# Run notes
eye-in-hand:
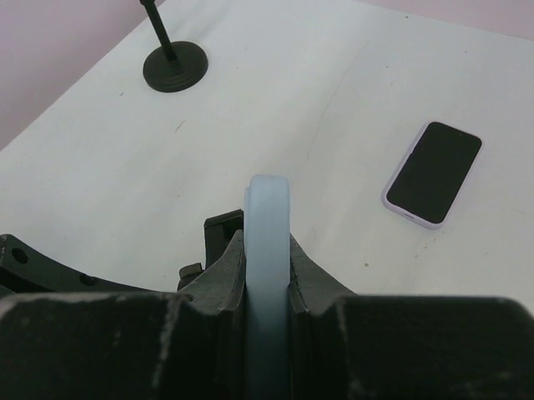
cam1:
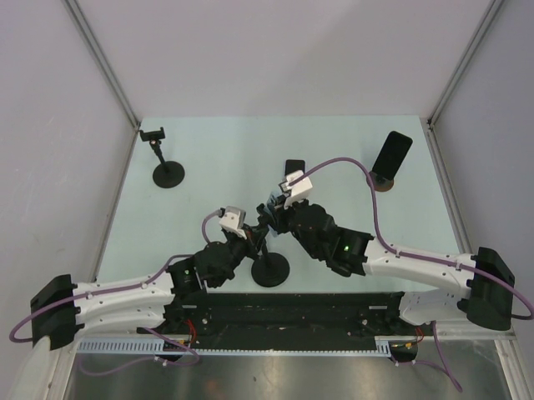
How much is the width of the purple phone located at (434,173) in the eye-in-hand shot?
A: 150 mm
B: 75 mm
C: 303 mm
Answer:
B: 75 mm
